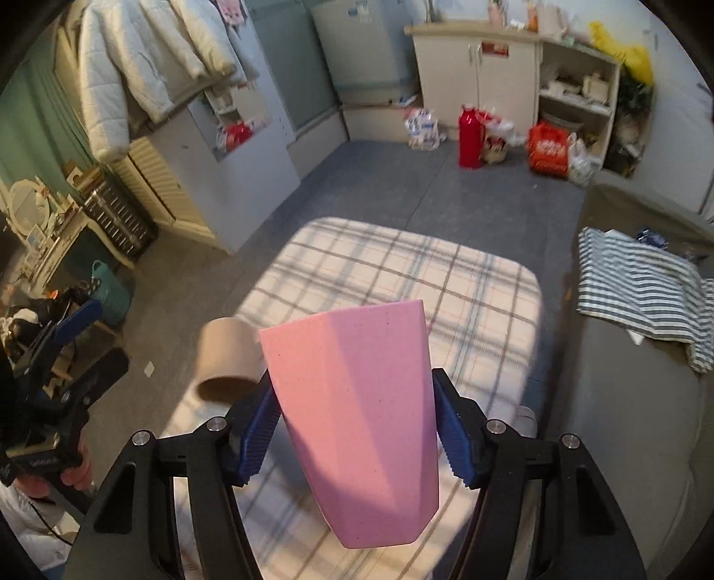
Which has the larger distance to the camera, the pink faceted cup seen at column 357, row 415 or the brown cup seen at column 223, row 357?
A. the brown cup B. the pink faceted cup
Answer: A
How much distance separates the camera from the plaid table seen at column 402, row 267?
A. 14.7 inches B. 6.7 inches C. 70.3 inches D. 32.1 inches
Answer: A
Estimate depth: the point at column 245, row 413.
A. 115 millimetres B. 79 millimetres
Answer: B
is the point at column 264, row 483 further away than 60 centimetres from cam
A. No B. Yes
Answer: A
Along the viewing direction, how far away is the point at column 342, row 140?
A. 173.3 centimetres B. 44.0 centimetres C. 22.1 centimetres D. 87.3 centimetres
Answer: A
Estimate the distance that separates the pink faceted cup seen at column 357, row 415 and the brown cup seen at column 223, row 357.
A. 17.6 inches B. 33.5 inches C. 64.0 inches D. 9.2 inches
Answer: D
